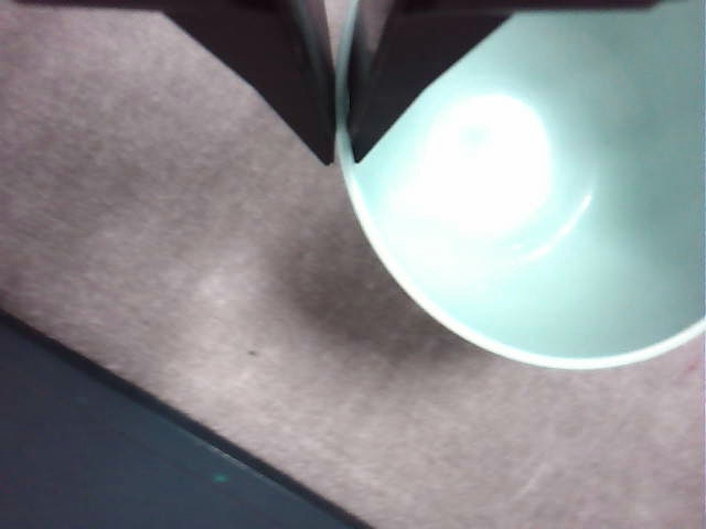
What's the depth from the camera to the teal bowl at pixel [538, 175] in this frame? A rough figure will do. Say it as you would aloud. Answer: one hundred seventy-three millimetres
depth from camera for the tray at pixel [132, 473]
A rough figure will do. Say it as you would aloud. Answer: one hundred fifty-five millimetres
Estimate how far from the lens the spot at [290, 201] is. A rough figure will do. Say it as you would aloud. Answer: one hundred sixty-one millimetres
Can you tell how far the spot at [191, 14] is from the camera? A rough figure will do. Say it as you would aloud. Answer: sixty-six millimetres
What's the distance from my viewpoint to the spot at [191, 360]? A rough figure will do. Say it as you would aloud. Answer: one hundred fifty-nine millimetres
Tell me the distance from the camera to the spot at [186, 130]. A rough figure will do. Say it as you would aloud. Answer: one hundred fifty-six millimetres
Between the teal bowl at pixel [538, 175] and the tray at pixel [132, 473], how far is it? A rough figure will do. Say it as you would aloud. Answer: one hundred sixty-five millimetres
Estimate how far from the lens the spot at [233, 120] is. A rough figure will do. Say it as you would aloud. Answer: one hundred fifty-eight millimetres
